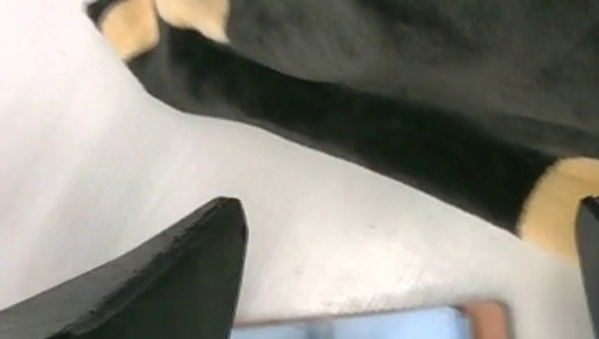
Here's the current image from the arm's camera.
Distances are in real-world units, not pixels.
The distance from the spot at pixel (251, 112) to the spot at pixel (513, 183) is 0.127 m.
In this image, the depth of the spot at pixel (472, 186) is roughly 0.290 m.
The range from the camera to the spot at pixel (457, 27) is 0.195 m.
